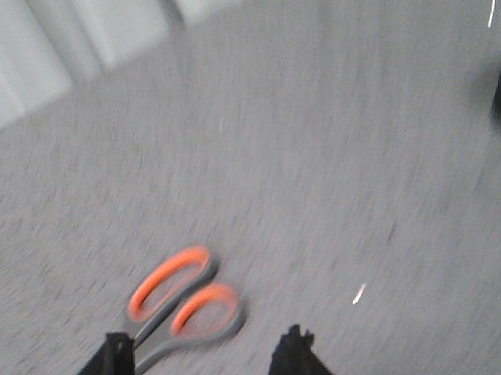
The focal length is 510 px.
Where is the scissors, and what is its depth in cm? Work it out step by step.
Position in the image: (157, 328)
Edges: (126, 329), (226, 284)
Size in pixels = sqrt((226 - 126)^2 + (329 - 284)^2) = 110 px
True size ≈ 7.4 cm
Distance = focal length * true size / size in pixels = 510 * 7.4 / 110 = 34.3 cm
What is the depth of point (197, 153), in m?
0.438
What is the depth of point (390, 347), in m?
0.289
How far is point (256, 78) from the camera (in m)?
0.488
